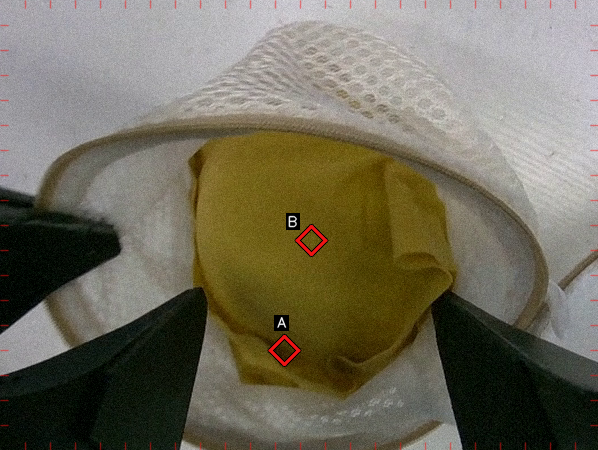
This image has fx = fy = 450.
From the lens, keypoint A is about seven inches away.
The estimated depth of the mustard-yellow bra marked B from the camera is six inches.
